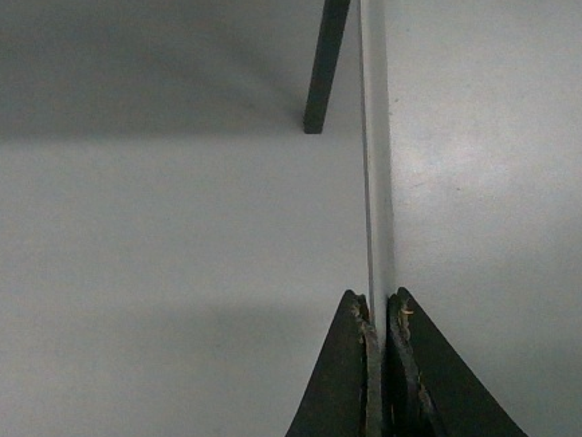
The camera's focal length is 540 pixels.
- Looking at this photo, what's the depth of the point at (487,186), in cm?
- About 10.9 centimeters.
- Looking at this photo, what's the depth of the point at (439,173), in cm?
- About 11.3 centimeters.
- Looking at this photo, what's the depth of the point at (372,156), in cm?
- About 12.1 centimeters.
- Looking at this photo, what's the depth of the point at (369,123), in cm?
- About 12.1 centimeters.
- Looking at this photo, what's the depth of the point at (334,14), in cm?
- About 86.5 centimeters.
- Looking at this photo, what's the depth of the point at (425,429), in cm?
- About 7.5 centimeters.
